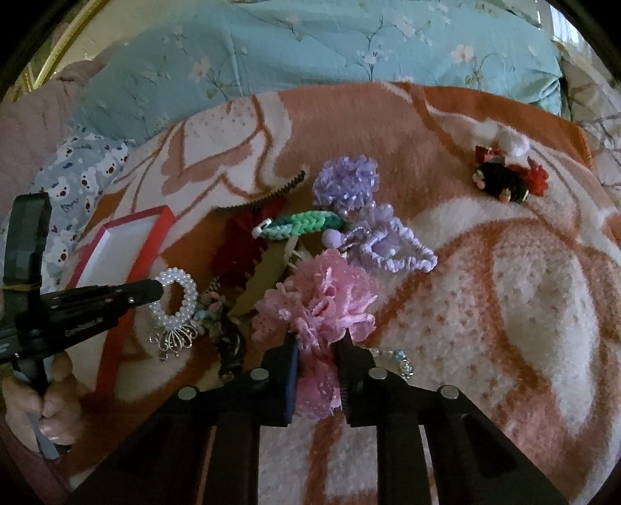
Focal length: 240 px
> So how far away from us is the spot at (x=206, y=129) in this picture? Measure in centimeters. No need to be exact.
42 cm
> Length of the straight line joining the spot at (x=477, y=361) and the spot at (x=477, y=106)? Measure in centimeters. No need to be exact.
48 cm
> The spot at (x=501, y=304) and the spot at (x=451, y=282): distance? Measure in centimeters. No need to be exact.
5 cm
